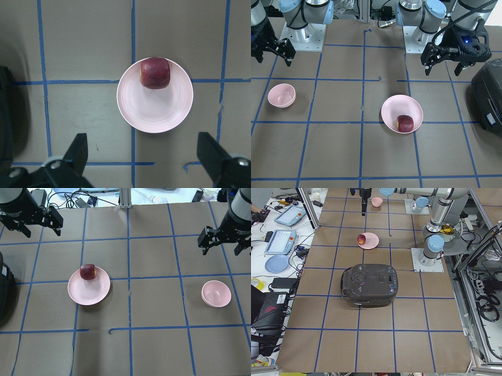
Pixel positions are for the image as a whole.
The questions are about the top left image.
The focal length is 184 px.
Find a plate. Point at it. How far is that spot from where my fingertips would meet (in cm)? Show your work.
Where the fingertips would meet: pixel (141, 137), depth ≈ 15.9 cm
Plate: pixel (154, 107), depth ≈ 49.9 cm
Ahead = object depth - fingertip depth = 49.9 - 15.9 = 34.0 cm
Right of the fingertips ≈ 6.0 cm
Down from the fingertips ≈ 0.1 cm
Straight-line distance = sqrt(ahead^2 + right^2 + down^2) = sqrt(34.0^2 + 6.0^2 + 0.1^2) = 34.5 cm
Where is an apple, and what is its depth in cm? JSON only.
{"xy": [155, 73], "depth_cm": 41.2}
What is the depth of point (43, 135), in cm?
51.8
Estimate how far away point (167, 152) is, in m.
0.524
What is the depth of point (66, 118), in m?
0.510
